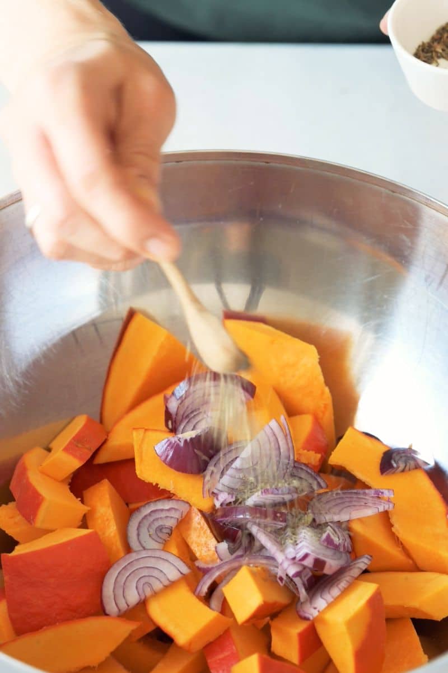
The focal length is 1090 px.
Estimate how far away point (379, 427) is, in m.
0.547
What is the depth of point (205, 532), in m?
0.504
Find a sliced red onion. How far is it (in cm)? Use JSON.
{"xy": [204, 400], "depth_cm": 51.8}
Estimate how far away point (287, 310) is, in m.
0.565
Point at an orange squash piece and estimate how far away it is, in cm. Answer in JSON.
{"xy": [288, 371], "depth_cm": 54.3}
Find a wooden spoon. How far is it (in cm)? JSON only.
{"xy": [205, 328], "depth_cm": 47.3}
